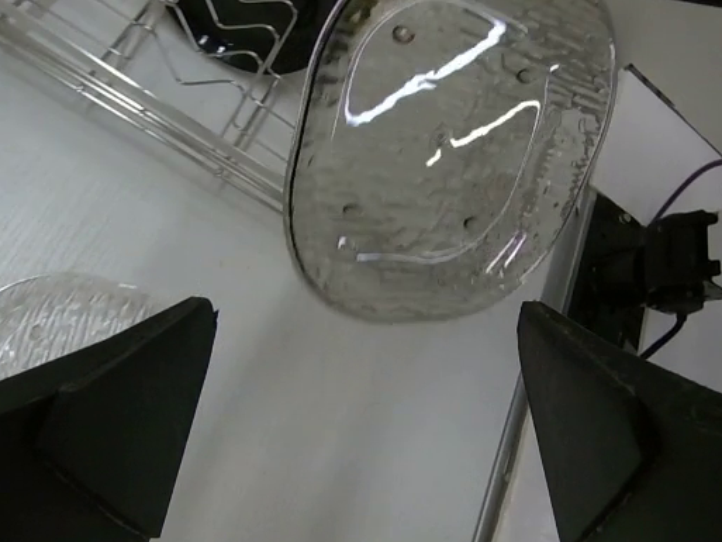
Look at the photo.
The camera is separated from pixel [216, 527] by 39.2cm.
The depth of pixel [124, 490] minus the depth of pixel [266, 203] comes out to -34.7cm.
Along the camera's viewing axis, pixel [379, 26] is 17.4cm out.
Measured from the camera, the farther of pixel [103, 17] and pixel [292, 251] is pixel [103, 17].
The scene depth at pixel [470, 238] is 23.3cm.
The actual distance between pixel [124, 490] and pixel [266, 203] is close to 36.1cm.
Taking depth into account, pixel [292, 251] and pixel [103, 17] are 34.6cm apart.
